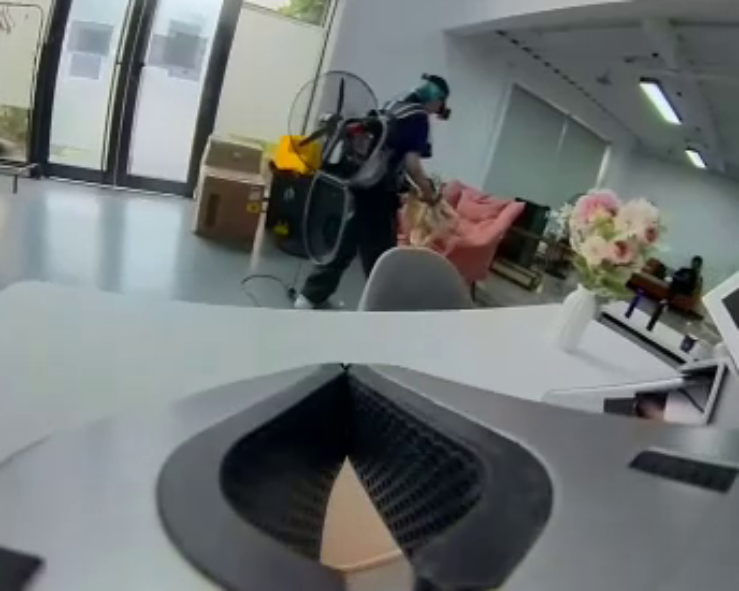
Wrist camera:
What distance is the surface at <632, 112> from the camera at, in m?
3.524 m
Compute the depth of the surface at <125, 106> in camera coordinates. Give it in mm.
2051 mm
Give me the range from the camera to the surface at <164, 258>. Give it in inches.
73.0 in
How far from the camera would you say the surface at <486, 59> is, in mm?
2910 mm
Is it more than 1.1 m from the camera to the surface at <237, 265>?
Yep
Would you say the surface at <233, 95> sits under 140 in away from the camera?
Yep
